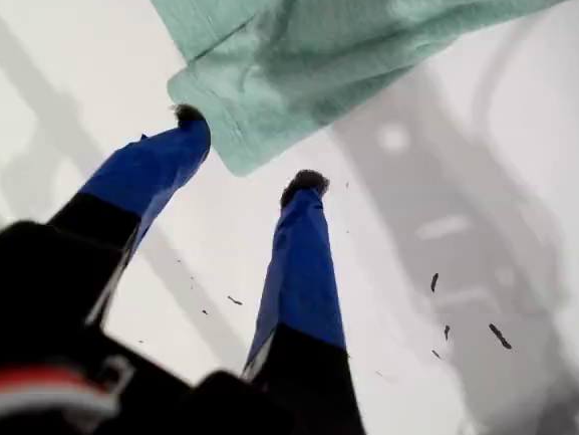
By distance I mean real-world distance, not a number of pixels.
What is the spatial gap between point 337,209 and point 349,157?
0.029 m

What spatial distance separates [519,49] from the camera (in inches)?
7.07

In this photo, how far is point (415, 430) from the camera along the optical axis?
29.3cm

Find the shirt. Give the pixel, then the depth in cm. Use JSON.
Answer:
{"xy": [346, 57], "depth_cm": 20.3}

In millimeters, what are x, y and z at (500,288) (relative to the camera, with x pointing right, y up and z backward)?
(96, -32, -227)

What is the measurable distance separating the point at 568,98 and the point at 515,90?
1.8cm

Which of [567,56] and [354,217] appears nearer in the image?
[567,56]

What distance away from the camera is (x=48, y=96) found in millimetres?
305

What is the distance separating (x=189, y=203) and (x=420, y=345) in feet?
0.498

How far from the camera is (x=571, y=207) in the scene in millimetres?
197

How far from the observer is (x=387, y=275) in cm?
25.1

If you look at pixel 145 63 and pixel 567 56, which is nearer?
pixel 567 56

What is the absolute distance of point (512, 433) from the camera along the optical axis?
0.263 meters

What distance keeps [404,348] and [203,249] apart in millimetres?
131

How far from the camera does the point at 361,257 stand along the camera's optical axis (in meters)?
0.253

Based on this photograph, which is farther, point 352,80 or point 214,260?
point 214,260

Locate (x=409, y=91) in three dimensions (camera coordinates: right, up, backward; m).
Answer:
(0.049, 0.052, -0.203)

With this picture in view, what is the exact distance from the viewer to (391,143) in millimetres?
218
